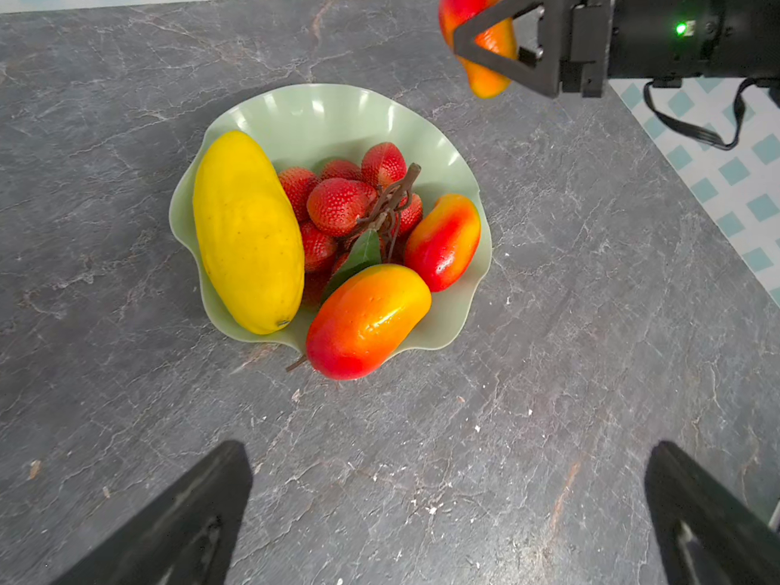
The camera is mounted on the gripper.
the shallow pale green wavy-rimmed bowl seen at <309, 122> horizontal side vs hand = left
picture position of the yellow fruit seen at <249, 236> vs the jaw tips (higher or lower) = higher
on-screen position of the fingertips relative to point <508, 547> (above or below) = above
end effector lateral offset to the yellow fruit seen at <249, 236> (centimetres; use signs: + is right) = -11
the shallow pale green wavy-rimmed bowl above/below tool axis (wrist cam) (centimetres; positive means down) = -2
